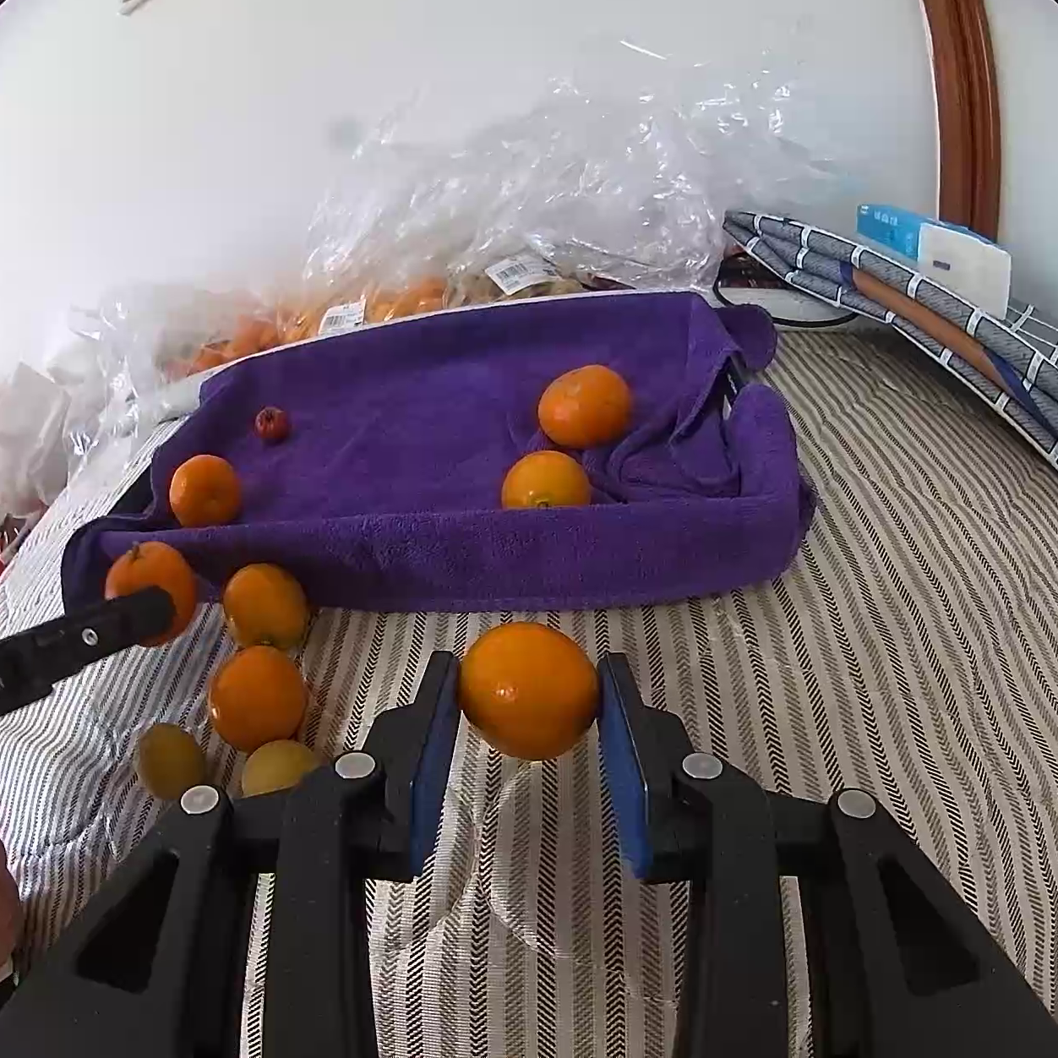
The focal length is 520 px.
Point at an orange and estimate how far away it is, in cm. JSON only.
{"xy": [525, 685], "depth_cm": 10.3}
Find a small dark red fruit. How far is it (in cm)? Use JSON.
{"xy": [271, 422], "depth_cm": 28.5}
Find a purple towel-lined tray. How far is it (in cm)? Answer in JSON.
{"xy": [412, 418], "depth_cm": 28.1}
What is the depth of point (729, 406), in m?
0.215
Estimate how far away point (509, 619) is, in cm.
17.3
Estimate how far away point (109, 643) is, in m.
0.131
